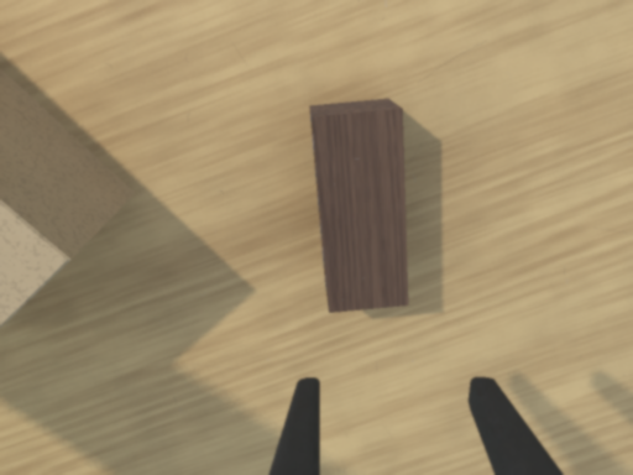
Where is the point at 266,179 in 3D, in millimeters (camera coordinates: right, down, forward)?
(-24, -28, 265)

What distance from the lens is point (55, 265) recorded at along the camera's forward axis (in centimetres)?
18.7

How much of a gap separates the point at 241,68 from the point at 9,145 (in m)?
0.100

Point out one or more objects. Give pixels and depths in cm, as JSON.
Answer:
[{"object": "block", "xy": [361, 203], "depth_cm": 23.4}]

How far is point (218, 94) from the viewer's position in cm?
25.1

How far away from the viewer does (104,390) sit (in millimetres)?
303

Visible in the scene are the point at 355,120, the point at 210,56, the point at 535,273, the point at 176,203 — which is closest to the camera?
the point at 355,120

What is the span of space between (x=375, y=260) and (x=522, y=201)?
8.7 centimetres

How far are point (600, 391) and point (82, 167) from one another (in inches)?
11.80

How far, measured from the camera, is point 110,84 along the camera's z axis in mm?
247

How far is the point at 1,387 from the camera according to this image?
30.0 centimetres

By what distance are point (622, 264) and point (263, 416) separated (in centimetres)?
21.0

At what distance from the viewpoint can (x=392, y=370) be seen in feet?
1.005

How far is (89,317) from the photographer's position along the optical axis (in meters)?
0.287

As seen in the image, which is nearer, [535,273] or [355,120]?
[355,120]

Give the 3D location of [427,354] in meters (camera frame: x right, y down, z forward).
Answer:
(0.061, 0.064, 0.303)

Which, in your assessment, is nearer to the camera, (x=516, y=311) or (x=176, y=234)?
(x=176, y=234)

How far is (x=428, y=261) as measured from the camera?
284 millimetres
